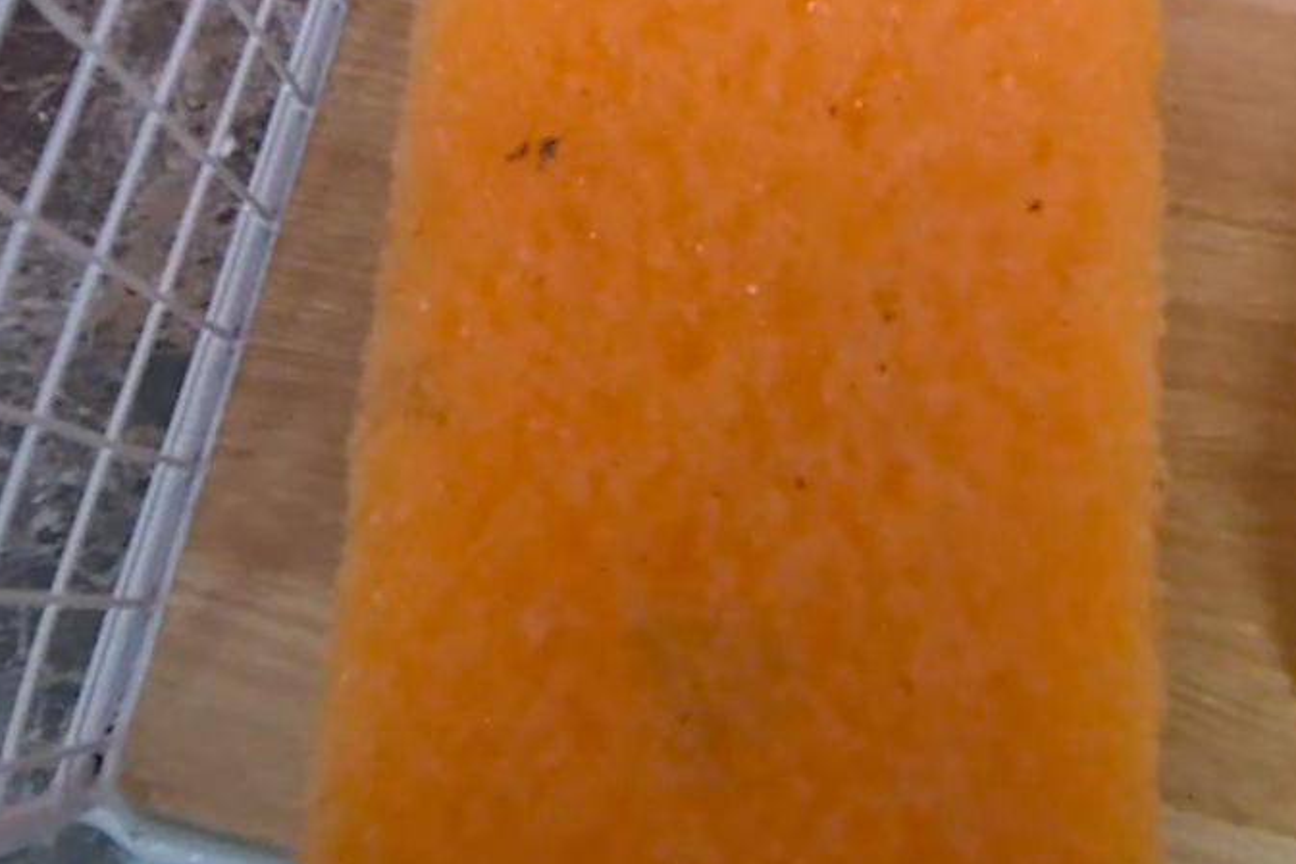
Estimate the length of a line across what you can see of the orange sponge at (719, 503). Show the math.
Actual size ≈ 6.7 cm
Edges: (349, 479), (1156, 533)
Size in pixels = √((1156 - 349)² + (533 - 479)²) = 809 px
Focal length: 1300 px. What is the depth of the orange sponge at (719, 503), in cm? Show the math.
Distance = focal length · actual size / size in pixels = 1300 · 6.7 / 809 = 10.8 cm
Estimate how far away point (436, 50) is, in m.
0.118
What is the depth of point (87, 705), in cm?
12.7
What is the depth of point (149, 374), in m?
0.146
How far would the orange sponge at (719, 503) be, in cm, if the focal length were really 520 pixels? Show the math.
Distance = focal length · actual size / size in pixels = 520 · 6.7 / 809 = 4.3 cm
